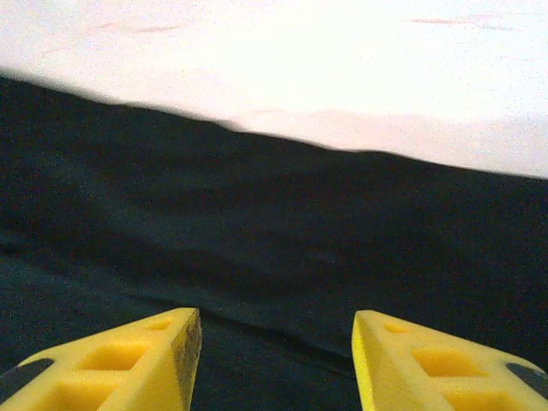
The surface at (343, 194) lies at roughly 20 centimetres from the camera.
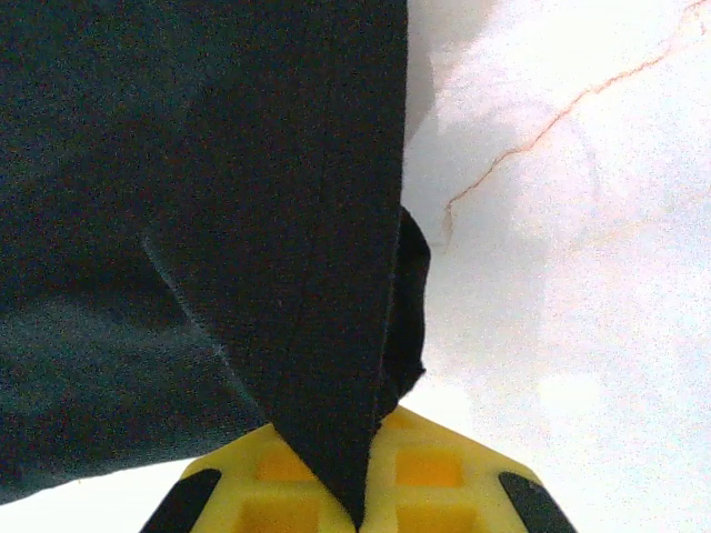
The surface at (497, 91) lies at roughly 12 centimetres from the camera.
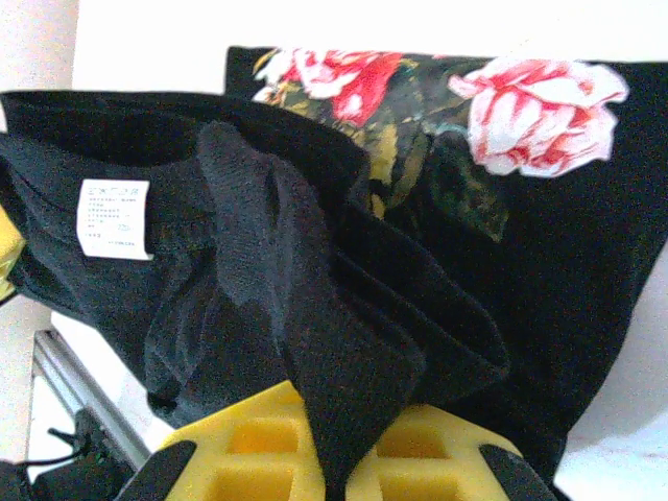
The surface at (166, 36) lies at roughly 37 centimetres from the camera.
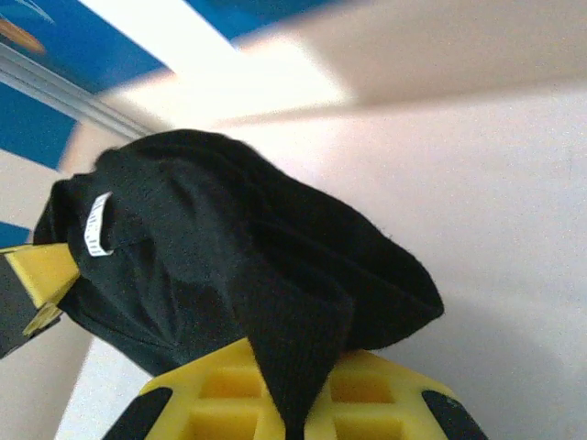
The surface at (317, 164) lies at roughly 42 centimetres from the camera.
